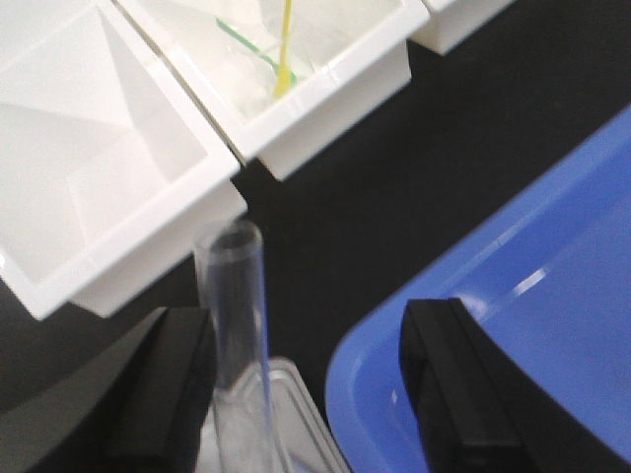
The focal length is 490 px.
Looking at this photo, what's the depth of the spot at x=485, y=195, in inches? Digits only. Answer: 11.4
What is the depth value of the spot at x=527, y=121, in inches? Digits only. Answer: 12.2
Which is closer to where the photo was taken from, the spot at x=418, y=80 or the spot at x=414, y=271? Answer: spot at x=414, y=271
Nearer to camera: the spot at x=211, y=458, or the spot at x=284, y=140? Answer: spot at x=211, y=458
